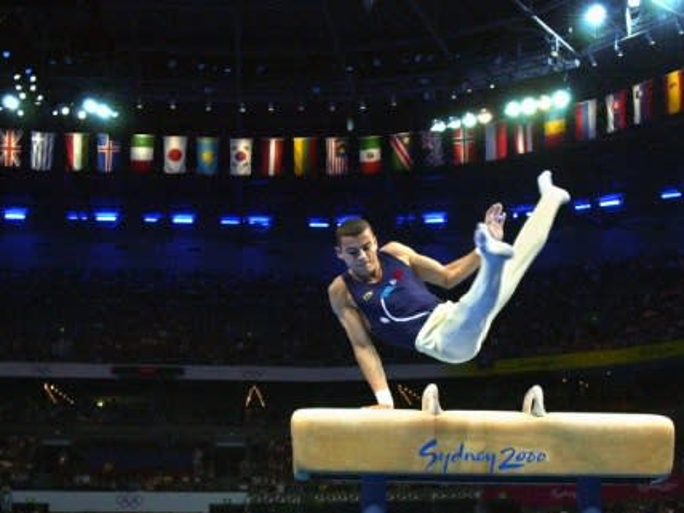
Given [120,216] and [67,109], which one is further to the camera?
[120,216]

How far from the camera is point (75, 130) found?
33708 millimetres

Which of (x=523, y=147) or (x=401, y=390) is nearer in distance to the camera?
(x=523, y=147)

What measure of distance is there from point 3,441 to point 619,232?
22311 mm

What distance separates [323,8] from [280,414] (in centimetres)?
1633

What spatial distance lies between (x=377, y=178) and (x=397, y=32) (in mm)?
6819

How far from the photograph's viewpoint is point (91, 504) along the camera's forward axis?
3376cm

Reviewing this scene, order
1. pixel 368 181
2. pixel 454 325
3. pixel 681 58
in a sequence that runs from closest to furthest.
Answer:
1. pixel 454 325
2. pixel 681 58
3. pixel 368 181

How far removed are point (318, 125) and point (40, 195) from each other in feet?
31.3

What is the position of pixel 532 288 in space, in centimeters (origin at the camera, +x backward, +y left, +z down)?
(-3809, -678, 113)

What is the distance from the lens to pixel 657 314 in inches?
1365

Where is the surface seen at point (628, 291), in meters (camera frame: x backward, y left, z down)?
(-36.27, -9.76, 1.19)

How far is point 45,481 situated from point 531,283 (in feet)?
57.3

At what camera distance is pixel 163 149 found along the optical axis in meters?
32.1

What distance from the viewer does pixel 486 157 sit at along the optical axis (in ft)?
99.2

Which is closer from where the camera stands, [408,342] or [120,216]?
[408,342]

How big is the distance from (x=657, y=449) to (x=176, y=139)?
1067 inches

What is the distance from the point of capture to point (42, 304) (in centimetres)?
3862

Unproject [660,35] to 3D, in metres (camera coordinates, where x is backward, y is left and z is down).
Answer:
(-25.47, -7.57, -5.25)

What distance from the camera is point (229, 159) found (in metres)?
32.1

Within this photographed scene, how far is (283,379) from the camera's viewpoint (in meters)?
37.2

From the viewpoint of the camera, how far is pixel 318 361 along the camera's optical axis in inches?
1452

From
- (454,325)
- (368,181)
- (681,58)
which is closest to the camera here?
(454,325)
